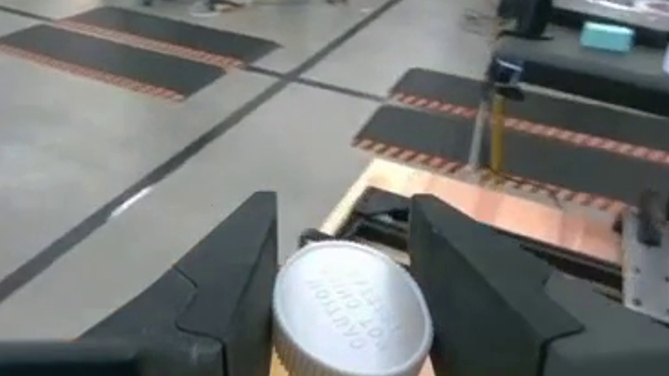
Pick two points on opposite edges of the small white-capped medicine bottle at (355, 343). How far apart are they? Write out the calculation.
Physical size ≈ 2.3 cm
Edge pixels: (273, 337), (429, 350)
Apparent size = √((429 − 273)² + (350 − 337)²) = 157 px
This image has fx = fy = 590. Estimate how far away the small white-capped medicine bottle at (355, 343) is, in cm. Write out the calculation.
Distance = focal length × physical size ÷ apparent size = 590 × 2.3 ÷ 157 = 8.6 cm
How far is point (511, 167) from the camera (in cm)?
238.1
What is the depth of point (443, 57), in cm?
352.9
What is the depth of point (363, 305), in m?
0.093
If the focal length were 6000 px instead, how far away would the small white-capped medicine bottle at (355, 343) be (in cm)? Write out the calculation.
Distance = focal length × physical size ÷ apparent size = 6000 × 2.3 ÷ 157 = 87.9 cm
